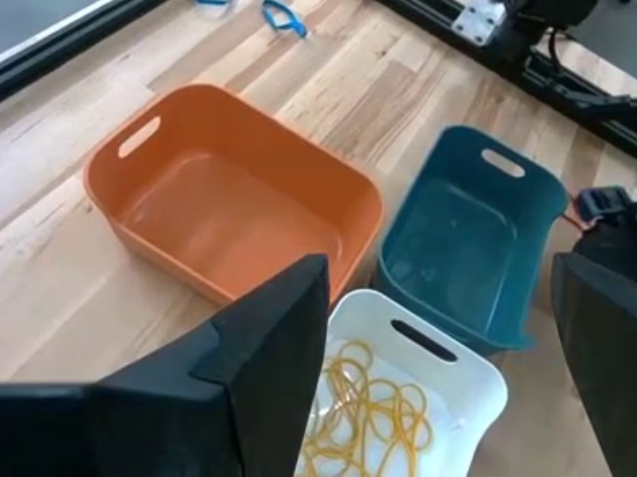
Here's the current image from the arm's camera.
In a left-to-right mirrored copy of this picture, which half holds the part of the white basket near (463, 381): left or right? Answer in JSON.
Answer: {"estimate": "left"}
If this image were projected onto a see-through screen, is the teal basket near (463, 247) on the right or left for viewers behind the screen? Answer in JSON.
Answer: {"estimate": "left"}
